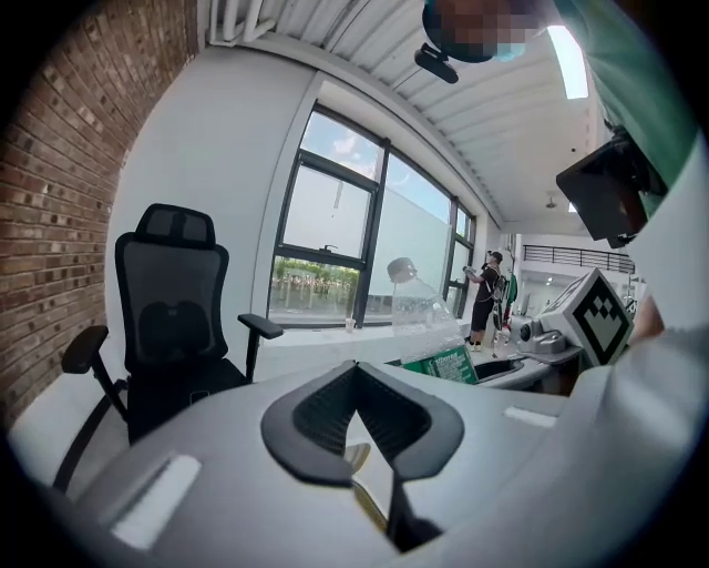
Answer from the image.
Measured from the camera, the bottle at [423, 314] is 5.4in away.
Of the person at [487, 294] and point [297, 363], the lower depth value goes to point [297, 363].
Relative to the camera, point [273, 142] sits at a depth of 33.0in.
The distance of point [468, 236] from the bottle at [423, 314] is about 145.8in.
In this image, the depth of point [295, 171] is roughly 47.0in.
The distance from the camera to point [468, 236] comes out to 115.2in.
The distance between the lens and point [439, 291] is 100.2in.
